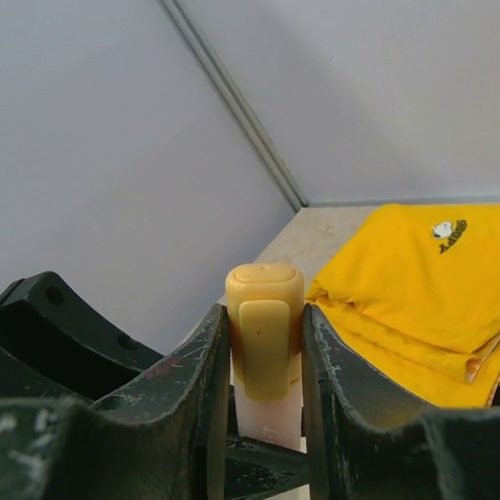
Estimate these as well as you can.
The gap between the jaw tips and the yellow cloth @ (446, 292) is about 39.5 centimetres.
